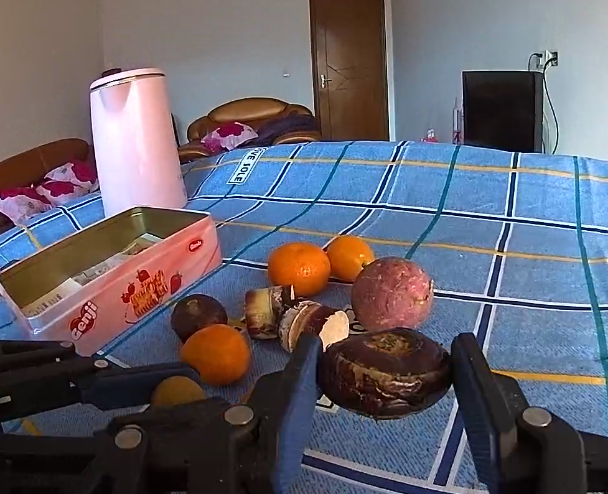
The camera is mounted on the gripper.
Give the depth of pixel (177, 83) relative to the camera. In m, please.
4.116 m
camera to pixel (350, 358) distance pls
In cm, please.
10.8 cm
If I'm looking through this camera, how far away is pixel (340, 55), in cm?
415.8 cm
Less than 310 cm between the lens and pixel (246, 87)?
nope
